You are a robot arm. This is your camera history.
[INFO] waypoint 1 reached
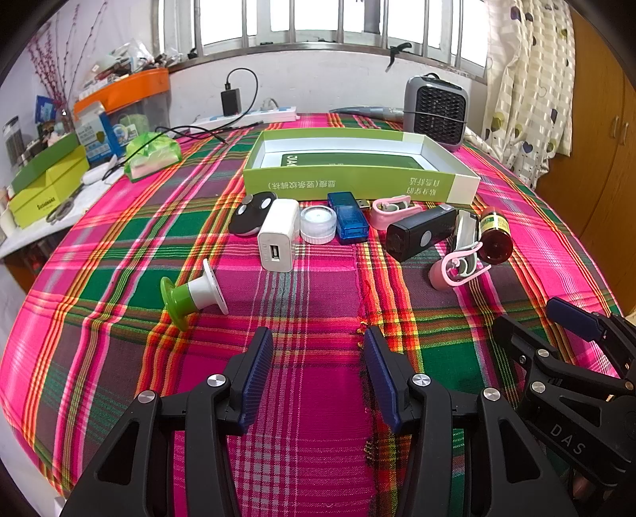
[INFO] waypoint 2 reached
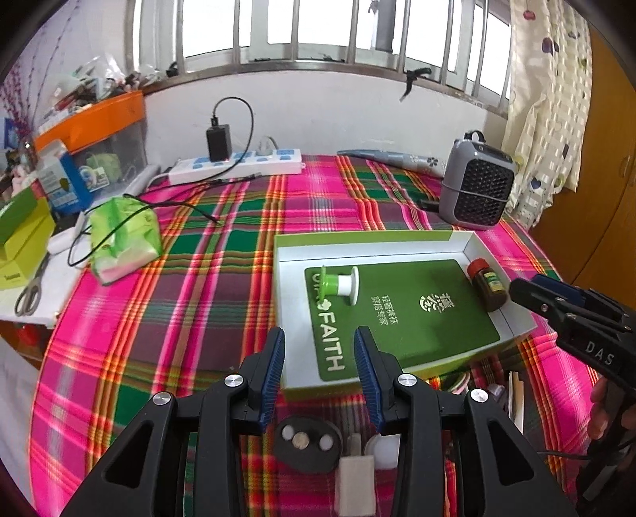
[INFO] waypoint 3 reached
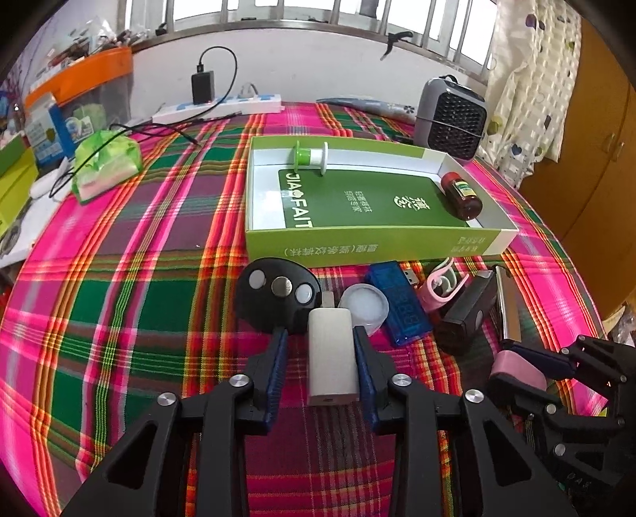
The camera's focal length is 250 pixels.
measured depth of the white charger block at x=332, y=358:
9.3 cm
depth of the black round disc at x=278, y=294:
11.9 cm
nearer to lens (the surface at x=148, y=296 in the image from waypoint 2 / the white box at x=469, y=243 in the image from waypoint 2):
The surface at x=148, y=296 in the image from waypoint 2
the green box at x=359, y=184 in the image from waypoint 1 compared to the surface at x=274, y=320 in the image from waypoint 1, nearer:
The surface at x=274, y=320 in the image from waypoint 1
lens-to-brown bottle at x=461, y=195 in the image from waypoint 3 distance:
20.6 cm
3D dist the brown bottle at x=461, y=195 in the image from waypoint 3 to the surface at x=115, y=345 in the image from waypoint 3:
31.0 cm
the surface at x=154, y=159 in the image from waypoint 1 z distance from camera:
28.1 cm
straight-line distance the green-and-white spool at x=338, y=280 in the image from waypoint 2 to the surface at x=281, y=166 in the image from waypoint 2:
28.8 cm
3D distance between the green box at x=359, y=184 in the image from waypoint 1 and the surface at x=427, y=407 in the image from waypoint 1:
18.8 cm
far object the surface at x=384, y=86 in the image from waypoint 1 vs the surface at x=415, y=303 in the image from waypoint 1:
The surface at x=384, y=86 in the image from waypoint 1
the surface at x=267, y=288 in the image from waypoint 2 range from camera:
22.6 cm
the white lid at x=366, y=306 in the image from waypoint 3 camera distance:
12.7 cm
